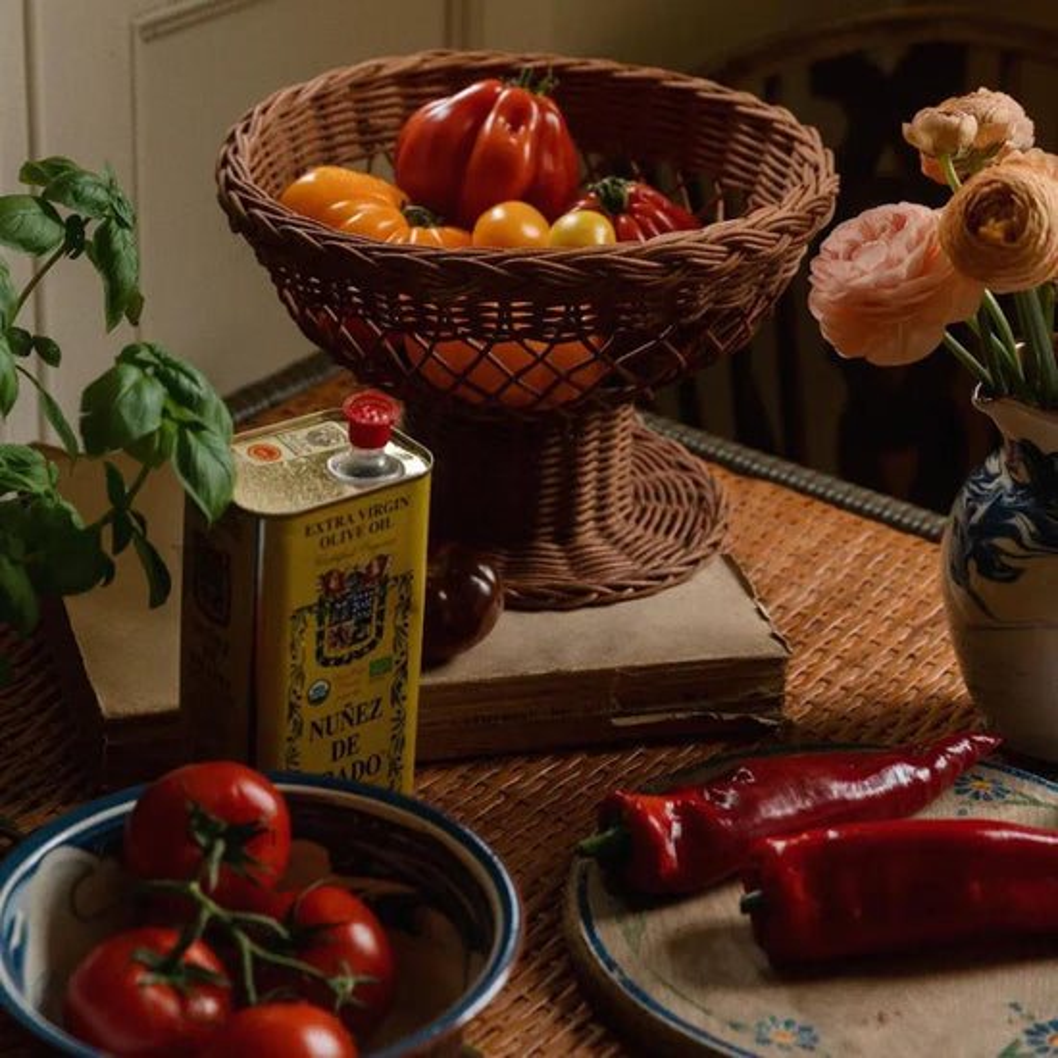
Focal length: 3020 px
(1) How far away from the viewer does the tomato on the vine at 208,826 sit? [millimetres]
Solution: 1143 mm.
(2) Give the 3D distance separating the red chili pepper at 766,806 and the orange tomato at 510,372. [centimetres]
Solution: 25 cm.
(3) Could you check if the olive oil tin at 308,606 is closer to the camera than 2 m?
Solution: Yes.
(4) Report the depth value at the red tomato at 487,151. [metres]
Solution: 1.52 m.
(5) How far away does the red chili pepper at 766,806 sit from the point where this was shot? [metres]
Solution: 1.33 m.
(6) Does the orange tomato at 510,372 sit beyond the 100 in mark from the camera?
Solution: No.
